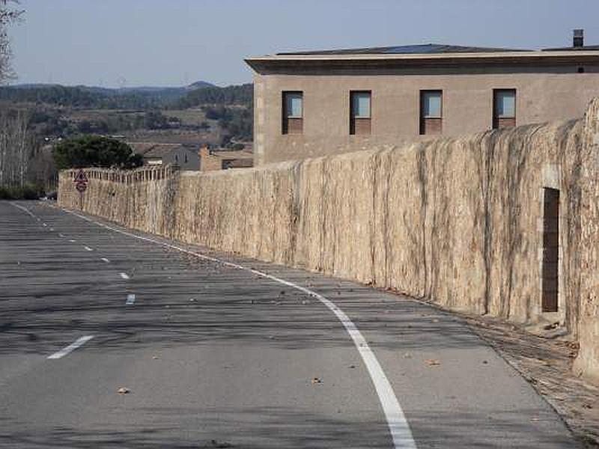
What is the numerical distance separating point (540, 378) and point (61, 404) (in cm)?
488

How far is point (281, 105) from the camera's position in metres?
50.1

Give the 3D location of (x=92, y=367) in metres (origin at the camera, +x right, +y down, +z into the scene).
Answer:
(-2.12, 1.47, 12.10)

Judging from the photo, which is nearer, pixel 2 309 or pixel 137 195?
pixel 2 309

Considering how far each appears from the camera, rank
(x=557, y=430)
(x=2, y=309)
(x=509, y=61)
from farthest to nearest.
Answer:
(x=509, y=61), (x=2, y=309), (x=557, y=430)

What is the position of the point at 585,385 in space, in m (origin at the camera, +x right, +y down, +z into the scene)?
(2.86, 1.61, 11.83)

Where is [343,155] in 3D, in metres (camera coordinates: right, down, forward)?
(1.02, -1.61, 27.53)

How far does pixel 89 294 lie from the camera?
72.1 ft

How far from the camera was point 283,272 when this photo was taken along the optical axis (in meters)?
29.2

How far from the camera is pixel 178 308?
19156 mm

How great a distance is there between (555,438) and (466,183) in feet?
36.2

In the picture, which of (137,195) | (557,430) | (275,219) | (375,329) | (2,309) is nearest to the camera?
(557,430)

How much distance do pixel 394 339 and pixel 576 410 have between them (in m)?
4.54

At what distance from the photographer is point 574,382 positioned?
12.0 metres

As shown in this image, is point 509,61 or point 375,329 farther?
point 509,61

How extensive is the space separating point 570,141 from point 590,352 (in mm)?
4015

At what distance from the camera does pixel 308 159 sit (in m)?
30.9

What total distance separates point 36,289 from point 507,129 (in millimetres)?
9940

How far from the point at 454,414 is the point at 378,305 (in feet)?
33.2

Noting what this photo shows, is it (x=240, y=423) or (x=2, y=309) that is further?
(x=2, y=309)

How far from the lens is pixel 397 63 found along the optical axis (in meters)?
48.4

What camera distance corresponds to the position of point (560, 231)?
15.9 meters

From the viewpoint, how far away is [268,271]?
97.5ft
